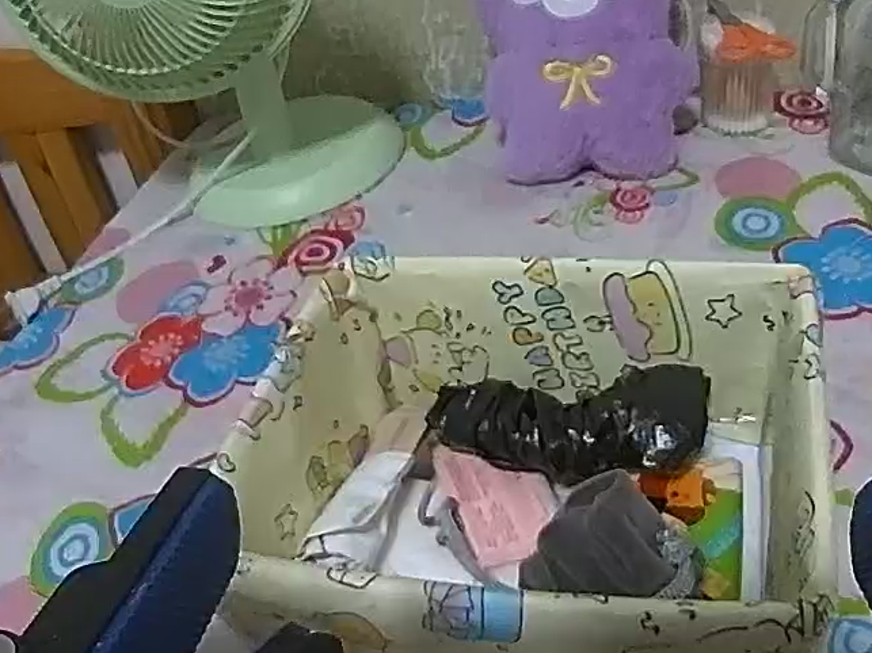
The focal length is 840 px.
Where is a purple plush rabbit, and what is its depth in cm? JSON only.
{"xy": [590, 79], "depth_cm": 52.8}
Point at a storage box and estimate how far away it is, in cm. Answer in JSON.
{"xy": [380, 336], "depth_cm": 36.0}
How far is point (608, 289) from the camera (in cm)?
32.6
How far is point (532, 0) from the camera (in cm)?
53.3
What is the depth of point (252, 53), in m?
0.486
